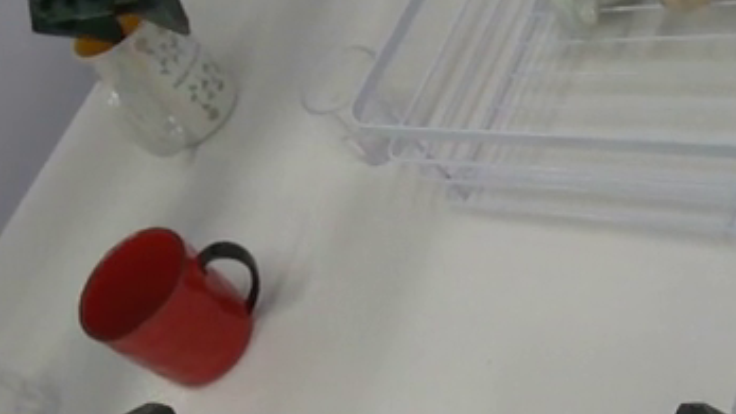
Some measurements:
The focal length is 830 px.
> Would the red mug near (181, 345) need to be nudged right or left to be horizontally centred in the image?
right
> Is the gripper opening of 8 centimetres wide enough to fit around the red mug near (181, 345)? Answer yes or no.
no
